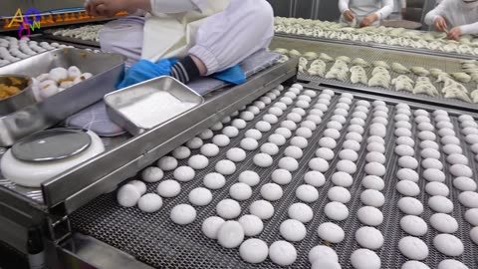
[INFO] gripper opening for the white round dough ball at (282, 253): 0.045 metres
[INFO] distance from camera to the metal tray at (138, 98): 0.985 metres
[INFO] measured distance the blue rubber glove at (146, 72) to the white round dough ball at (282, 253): 0.576 metres
